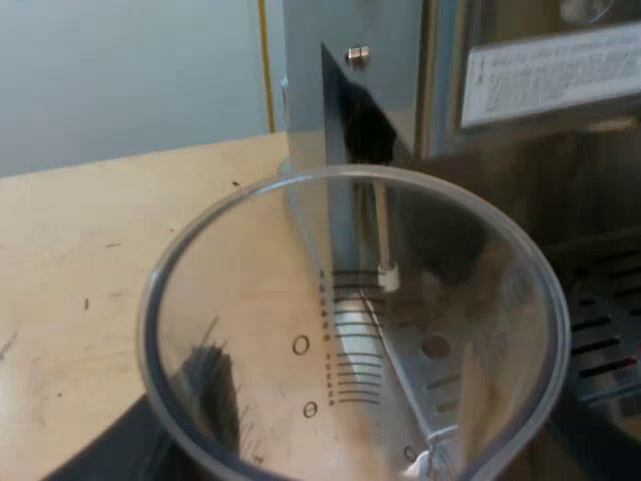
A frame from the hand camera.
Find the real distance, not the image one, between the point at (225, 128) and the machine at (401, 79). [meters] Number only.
0.981

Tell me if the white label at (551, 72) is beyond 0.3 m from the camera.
No.

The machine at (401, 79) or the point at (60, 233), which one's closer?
machine at (401, 79)

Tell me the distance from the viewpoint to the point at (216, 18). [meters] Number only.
1.003

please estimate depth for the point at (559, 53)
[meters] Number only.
0.184

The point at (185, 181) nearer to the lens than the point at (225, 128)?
Yes.

